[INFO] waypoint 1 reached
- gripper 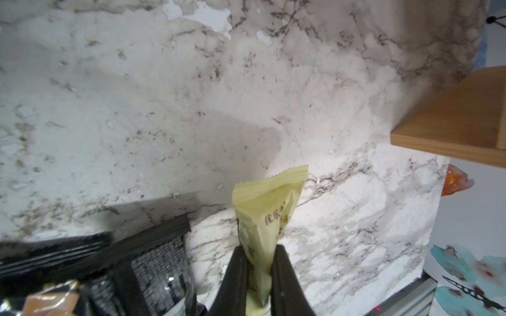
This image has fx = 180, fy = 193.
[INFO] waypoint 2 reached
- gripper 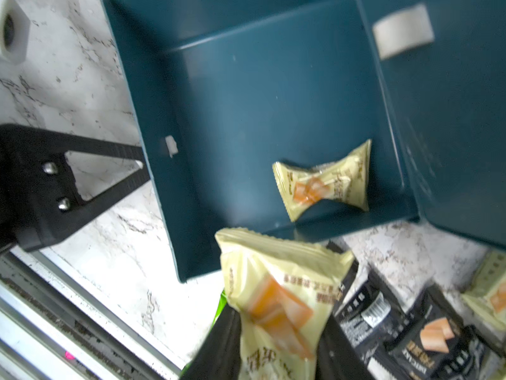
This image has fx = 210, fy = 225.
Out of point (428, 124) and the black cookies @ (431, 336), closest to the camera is point (428, 124).
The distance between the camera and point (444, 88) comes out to 85 millimetres.
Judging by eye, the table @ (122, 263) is 219 millimetres from the camera.
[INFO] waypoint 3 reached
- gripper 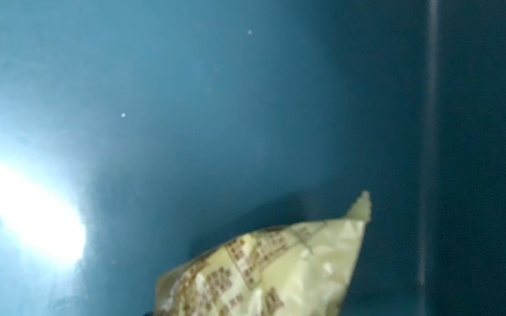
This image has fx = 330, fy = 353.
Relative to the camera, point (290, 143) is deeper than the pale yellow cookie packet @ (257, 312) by 33 millimetres.
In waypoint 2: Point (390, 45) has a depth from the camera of 84 millimetres.
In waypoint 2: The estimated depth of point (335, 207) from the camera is 189 millimetres.
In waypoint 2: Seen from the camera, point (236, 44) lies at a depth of 198 millimetres.
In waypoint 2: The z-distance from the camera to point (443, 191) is 102 millimetres.
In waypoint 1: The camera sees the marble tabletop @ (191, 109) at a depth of 98 millimetres.
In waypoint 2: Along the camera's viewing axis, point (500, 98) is 66 millimetres out.
